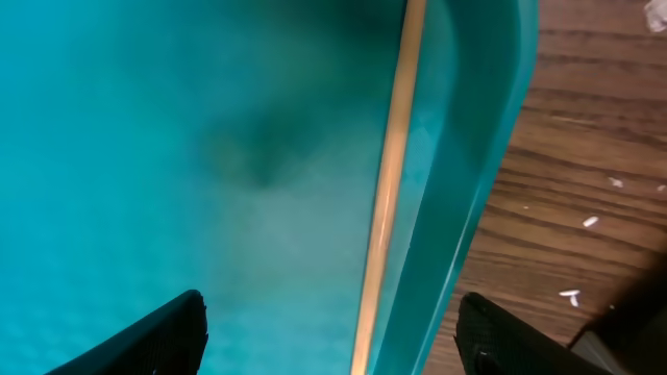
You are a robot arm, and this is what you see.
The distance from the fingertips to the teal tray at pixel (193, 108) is 2.9 in.
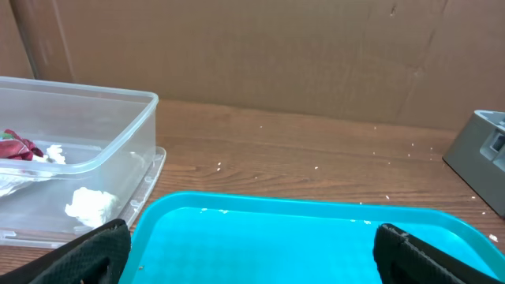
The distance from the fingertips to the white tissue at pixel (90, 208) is 8.8 in.
